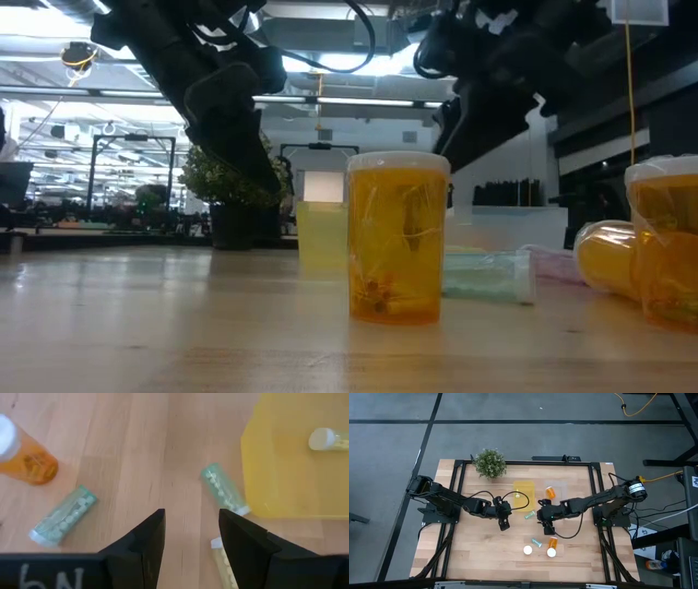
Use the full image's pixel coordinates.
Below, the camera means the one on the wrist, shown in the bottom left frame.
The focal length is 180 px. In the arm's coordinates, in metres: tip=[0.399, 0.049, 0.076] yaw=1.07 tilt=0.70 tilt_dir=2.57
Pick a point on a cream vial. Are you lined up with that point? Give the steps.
Cream vial: at (327, 439)
Where the gripper would land if it went straight down: (180, 533)
Gap right in the picture ≈ 0.178 m
Gap up in the picture ≈ 0.111 m
Picture right, in the arm's axes = (cos(yaw), sin(yaw)) = (cos(1.07), sin(1.07)) = (0.480, 0.877)
Picture up, in the arm's axes = (-sin(yaw), cos(yaw)) = (-0.877, 0.480)
Move = gap right * picture right + gap up * picture up = 0.178 * (0.480, 0.877) + 0.111 * (-0.877, 0.480) = (-0.012, 0.209) m
Goal = tip + move = (0.399, 0.049) + (-0.012, 0.209) = (0.387, 0.258) m
Distance to move = sqrt((-0.012)^2 + 0.209^2) = 0.209 m
Lined up (within 0.02 m)? 0.209 >= 0.02, so no
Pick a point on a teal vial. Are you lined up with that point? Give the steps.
Teal vial: at (223, 490)
Where the gripper would land if it went straight down: (180, 533)
Gap right in the picture ≈ 0.045 m
Gap up in the picture ≈ 0.044 m
Picture right, in the arm's axes = (cos(yaw), sin(yaw)) = (cos(1.07), sin(1.07)) = (0.480, 0.877)
Picture up, in the arm's axes = (-sin(yaw), cos(yaw)) = (-0.877, 0.480)
Move = gap right * picture right + gap up * picture up = 0.045 * (0.480, 0.877) + 0.044 * (-0.877, 0.480) = (-0.017, 0.061) m
Goal = tip + move = (0.399, 0.049) + (-0.017, 0.061) = (0.382, 0.110) m
Distance to move = sqrt((-0.017)^2 + 0.061^2) = 0.063 m
Lined up (within 0.02 m)? 0.063 >= 0.02, so no
